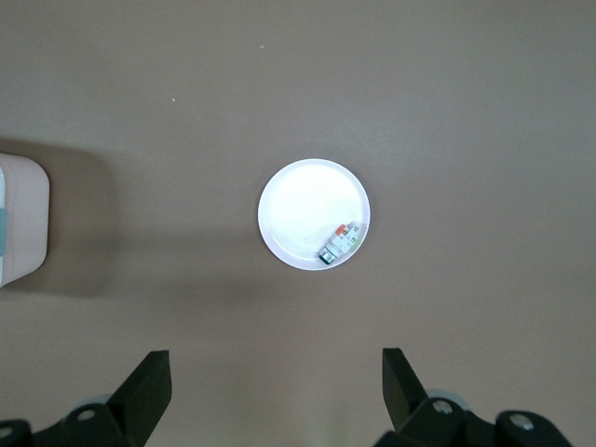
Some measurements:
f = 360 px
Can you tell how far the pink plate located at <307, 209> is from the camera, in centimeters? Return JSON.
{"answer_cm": 61.0}

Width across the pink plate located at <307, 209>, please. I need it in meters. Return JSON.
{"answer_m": 0.187}

